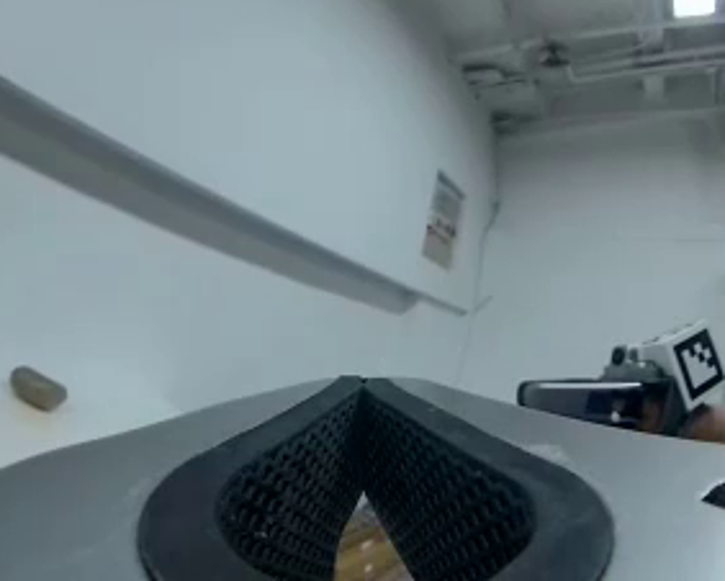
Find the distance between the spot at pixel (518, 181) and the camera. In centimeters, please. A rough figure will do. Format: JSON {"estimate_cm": 299}
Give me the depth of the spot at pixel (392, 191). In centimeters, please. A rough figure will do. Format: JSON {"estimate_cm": 200}
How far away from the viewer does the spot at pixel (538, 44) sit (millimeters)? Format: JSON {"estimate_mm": 1926}
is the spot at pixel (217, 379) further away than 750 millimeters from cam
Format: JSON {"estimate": true}
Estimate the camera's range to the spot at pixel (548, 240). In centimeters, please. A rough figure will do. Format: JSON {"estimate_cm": 278}
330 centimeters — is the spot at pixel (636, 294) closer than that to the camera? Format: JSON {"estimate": true}
